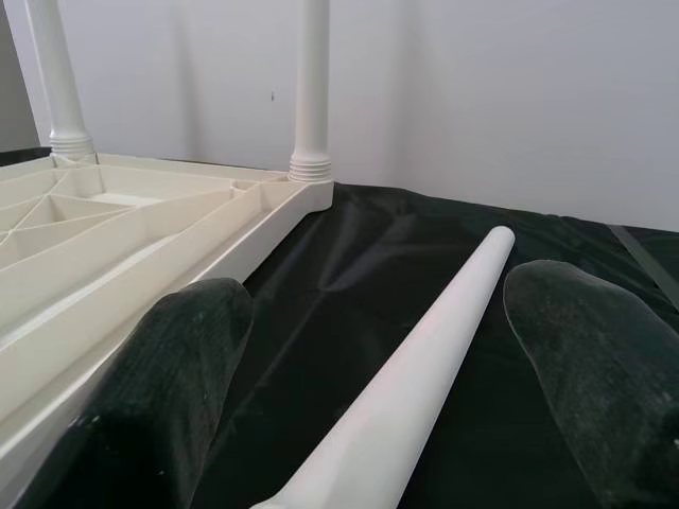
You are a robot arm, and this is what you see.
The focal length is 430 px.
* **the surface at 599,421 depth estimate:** 3 inches
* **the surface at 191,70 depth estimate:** 25 inches
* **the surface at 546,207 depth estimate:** 19 inches
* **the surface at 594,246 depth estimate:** 17 inches
